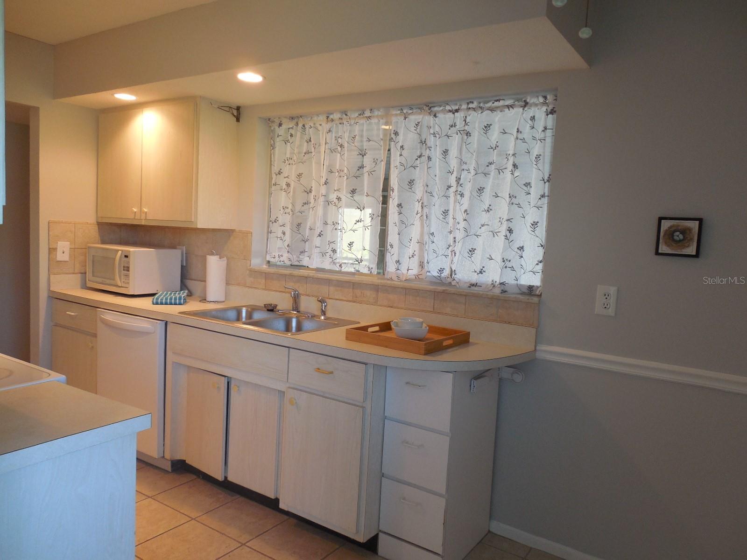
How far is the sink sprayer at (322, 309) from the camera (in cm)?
294.6
